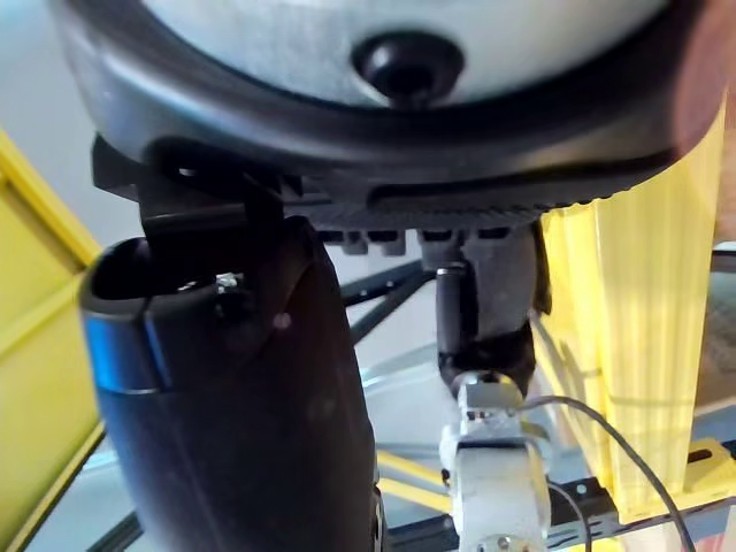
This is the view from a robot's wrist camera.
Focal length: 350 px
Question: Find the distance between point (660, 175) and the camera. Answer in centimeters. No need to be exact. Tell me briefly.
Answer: The z-distance from the camera to point (660, 175) is 13 centimeters.

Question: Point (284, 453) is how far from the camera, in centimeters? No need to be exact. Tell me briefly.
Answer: Relative to the camera, point (284, 453) sits at a depth of 6 centimeters.

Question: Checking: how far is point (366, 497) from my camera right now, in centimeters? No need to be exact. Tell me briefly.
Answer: Looking through the camera, point (366, 497) is about 8 centimeters away.

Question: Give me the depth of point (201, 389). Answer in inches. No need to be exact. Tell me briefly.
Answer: The z-distance from the camera to point (201, 389) is 2 inches.

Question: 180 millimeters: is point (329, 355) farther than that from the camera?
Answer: No

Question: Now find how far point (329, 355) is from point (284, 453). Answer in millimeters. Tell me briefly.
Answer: The distance separating point (284, 453) and point (329, 355) is roughly 20 millimeters.

